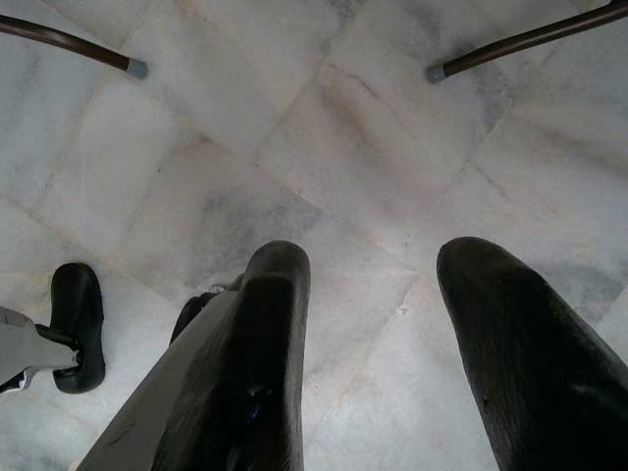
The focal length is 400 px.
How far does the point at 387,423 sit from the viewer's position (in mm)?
621

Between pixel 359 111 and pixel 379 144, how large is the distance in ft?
0.198

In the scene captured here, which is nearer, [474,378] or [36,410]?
[474,378]

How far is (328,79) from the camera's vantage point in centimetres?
61.5

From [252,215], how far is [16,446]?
0.505 meters

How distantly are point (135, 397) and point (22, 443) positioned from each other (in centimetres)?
67.6

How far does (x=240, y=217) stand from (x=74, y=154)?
0.274m

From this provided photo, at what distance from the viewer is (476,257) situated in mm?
88

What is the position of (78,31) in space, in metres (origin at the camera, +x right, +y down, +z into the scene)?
(-0.359, -0.304, 0.597)

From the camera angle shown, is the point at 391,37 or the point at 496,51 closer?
the point at 496,51

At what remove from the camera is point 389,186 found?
621mm

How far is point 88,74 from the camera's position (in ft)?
1.973

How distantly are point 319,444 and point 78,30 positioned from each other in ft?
2.414

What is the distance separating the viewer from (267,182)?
61.7 centimetres

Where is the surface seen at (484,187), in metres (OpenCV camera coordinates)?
(0.268, -0.070, 0.624)

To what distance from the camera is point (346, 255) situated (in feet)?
2.036

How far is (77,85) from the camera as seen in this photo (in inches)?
23.69

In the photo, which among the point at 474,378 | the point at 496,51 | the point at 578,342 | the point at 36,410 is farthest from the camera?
the point at 36,410

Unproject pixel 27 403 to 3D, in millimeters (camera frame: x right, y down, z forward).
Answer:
(-441, 264, 608)

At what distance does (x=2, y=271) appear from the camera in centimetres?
61.1

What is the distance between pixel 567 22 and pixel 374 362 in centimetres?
54.1

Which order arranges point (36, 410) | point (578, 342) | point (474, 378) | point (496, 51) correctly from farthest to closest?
point (36, 410), point (496, 51), point (474, 378), point (578, 342)

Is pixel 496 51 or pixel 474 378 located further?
pixel 496 51
